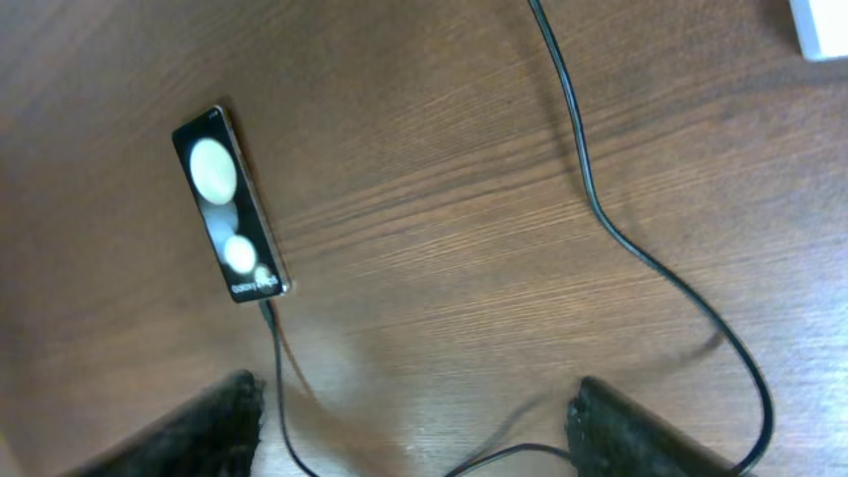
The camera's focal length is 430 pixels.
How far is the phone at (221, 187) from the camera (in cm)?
36.7
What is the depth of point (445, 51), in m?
0.27
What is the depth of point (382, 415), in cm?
35.9
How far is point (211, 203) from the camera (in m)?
0.38
